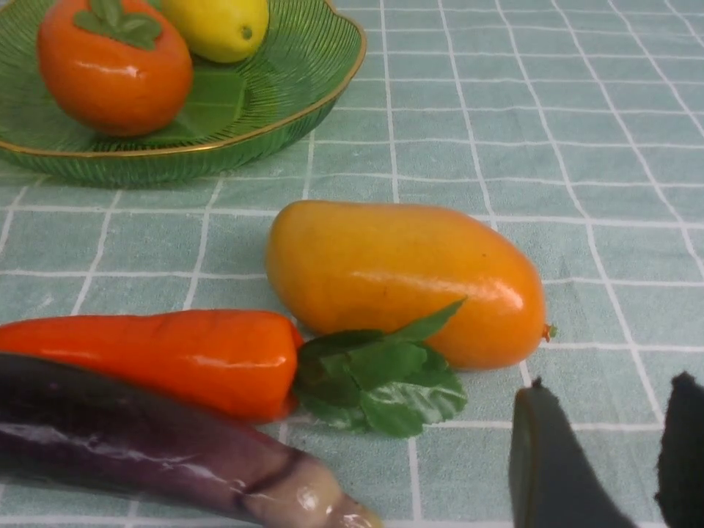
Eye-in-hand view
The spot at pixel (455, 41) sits 51cm from the camera.
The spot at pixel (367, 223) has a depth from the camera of 27cm.
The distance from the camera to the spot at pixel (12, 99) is 41cm.
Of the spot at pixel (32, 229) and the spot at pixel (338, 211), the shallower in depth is the spot at pixel (338, 211).
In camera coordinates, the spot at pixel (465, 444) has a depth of 25cm.
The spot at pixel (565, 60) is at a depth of 49cm.
